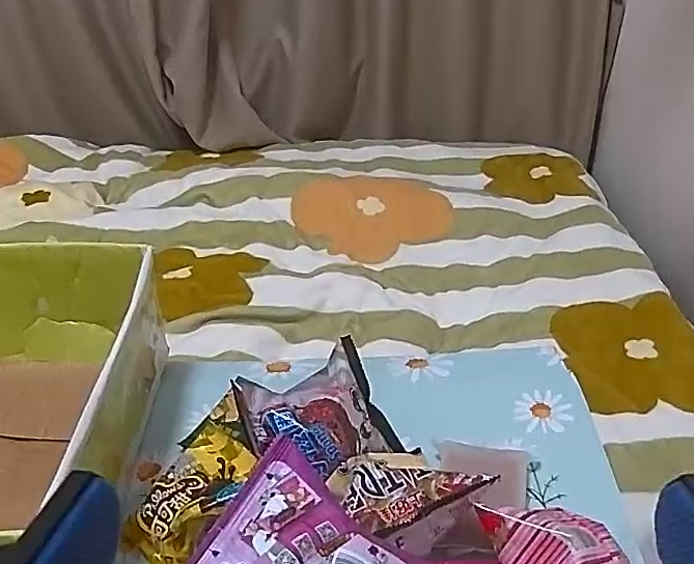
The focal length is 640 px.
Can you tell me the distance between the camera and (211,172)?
50.44 inches

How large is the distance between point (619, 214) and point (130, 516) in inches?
50.82

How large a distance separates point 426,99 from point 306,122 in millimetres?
288

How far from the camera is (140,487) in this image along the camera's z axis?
476 mm

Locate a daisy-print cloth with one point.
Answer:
[632, 484]

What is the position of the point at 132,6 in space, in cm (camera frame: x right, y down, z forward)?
(-45.8, -58.1, 121.1)

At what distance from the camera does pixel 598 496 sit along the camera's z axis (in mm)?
457

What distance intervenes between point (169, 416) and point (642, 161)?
44.73 inches

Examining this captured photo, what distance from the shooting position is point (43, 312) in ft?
1.881

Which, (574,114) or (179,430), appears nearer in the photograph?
(179,430)

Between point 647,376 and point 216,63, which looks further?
point 216,63

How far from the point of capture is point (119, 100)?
54.28 inches

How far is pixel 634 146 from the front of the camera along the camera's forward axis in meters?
1.290

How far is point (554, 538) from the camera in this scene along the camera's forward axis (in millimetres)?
340

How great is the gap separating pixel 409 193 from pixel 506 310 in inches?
13.61

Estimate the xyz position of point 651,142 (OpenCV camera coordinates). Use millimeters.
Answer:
(634, -296, 1210)

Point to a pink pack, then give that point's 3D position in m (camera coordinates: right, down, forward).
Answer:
(564,562), at (0.124, 0.161, 0.327)

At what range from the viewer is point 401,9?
1.330 metres

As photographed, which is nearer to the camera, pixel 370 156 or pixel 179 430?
pixel 179 430
